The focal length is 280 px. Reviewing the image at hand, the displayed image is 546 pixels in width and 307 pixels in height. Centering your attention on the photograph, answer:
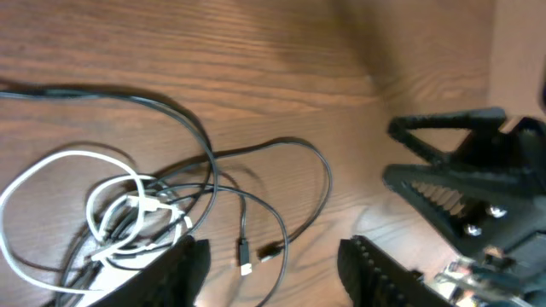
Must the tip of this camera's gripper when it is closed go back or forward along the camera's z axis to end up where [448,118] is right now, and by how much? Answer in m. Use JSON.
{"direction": "forward", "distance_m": 0.115}

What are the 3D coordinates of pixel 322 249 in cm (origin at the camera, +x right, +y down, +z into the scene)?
(7.7, 15.4, 44.5)

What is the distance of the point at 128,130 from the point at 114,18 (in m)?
0.10

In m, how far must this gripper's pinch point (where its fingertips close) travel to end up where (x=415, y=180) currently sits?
0.12

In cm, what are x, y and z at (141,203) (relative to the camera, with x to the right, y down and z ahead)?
(-12.4, 4.6, 25.6)

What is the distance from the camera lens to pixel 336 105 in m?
0.42

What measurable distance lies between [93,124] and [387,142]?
0.46m

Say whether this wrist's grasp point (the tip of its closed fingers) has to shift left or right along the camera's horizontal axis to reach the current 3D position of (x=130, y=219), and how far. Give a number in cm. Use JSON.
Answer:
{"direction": "left", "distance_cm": 13.8}

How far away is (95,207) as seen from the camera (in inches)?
10.04

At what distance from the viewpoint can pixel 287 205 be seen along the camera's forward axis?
0.39 m

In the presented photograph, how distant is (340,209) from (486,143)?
0.900 ft

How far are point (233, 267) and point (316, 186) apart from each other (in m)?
0.16

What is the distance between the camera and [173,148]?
0.951 feet

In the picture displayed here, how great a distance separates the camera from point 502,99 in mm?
742

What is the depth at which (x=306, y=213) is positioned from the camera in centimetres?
41.3

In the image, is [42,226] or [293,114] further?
[293,114]

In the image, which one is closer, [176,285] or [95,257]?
[176,285]

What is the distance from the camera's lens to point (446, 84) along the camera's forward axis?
619 mm

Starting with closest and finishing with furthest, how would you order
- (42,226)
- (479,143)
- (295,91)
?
(479,143), (42,226), (295,91)

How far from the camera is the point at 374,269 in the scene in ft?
0.24

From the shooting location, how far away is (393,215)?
557 mm

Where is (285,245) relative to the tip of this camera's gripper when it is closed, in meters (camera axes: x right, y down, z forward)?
(0.015, 0.090, 0.280)

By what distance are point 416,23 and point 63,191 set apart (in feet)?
1.98

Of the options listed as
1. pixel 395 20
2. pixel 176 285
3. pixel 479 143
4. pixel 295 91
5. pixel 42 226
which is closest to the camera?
pixel 176 285

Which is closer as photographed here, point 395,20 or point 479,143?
point 479,143

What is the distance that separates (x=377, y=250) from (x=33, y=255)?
286mm

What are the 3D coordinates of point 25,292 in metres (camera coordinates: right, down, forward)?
(-0.212, 0.118, 0.233)
